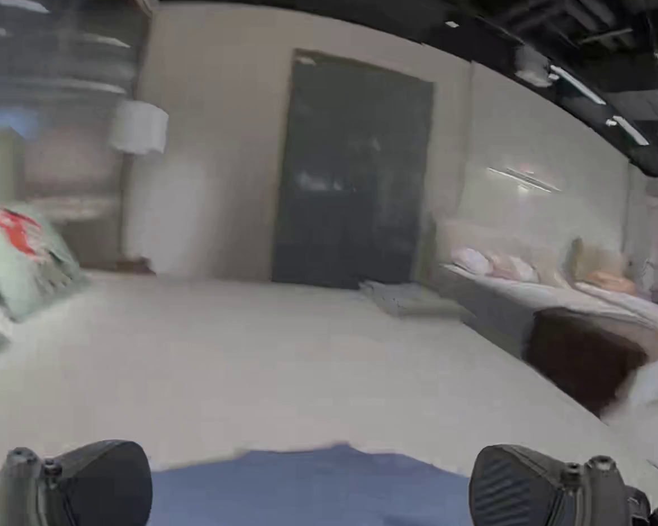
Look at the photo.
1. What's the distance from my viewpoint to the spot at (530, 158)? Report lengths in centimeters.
326.5
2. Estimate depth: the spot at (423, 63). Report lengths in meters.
2.843
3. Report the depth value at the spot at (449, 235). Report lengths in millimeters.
2979
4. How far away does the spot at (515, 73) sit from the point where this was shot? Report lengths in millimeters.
3091
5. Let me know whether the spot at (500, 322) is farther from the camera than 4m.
no
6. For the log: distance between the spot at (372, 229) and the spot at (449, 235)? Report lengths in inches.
29.8
